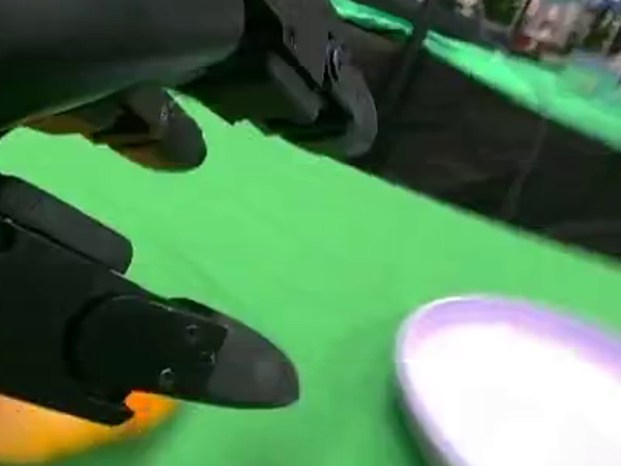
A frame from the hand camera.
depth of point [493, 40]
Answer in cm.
It's roughly 120.5 centimeters from the lens.
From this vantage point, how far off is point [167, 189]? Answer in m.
It's roughly 0.421 meters from the lens.
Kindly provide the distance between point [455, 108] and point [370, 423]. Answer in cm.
About 78.0 centimeters apart.
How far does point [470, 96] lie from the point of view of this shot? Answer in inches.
It's 37.9 inches away.
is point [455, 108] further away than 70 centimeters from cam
Yes
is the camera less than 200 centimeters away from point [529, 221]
Yes
